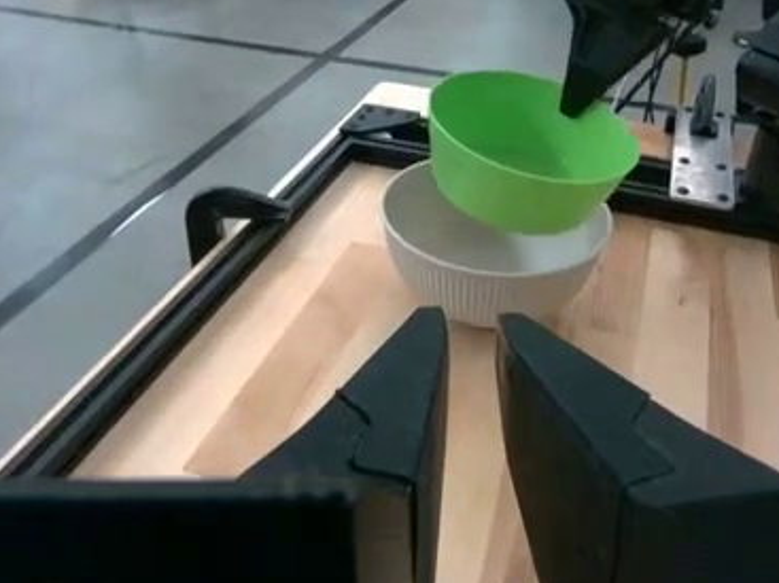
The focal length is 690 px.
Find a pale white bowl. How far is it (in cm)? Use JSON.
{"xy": [514, 278], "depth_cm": 38.8}
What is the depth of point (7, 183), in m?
2.20
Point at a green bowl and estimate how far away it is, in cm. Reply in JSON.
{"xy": [495, 130], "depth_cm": 42.8}
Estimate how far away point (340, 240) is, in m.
0.54
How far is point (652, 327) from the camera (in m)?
0.46
